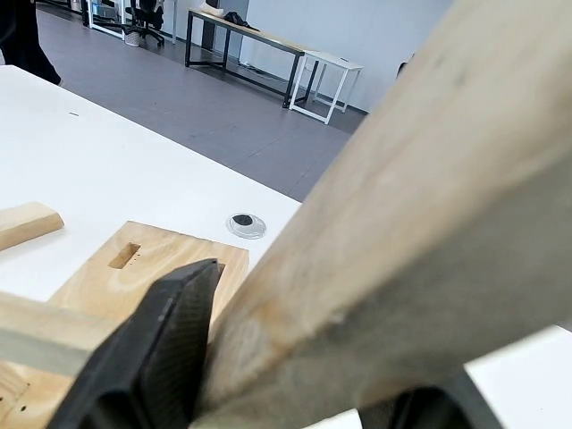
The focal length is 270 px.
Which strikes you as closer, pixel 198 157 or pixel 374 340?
pixel 374 340

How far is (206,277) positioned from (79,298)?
18.7 cm

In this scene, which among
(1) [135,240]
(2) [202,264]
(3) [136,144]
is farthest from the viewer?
(3) [136,144]

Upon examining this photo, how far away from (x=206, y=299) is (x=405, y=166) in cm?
6.5

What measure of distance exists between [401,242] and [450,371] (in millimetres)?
27

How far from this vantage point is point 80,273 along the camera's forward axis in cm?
22.7

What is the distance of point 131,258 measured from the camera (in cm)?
24.5

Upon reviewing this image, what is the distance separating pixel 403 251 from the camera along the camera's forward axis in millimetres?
45

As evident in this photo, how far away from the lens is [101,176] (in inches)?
13.96

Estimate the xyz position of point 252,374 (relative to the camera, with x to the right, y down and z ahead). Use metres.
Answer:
(-0.006, 0.029, 0.056)

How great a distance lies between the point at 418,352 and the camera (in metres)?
0.05

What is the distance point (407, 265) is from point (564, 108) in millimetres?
28

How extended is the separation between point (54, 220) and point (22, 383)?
0.527 feet

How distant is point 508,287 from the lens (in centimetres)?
4.3

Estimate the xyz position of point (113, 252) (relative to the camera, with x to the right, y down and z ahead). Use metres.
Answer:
(-0.153, 0.018, 0.246)

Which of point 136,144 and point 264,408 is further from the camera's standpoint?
point 136,144

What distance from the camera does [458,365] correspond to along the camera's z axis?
0.05 metres

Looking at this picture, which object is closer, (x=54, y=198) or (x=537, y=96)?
(x=537, y=96)

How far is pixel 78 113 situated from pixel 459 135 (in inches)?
23.68

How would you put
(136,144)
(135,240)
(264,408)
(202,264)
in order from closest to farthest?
(264,408) → (202,264) → (135,240) → (136,144)

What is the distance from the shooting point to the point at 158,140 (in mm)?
463

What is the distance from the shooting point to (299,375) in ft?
0.18

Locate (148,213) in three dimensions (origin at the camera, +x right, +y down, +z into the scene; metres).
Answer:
(-0.161, -0.023, 0.326)
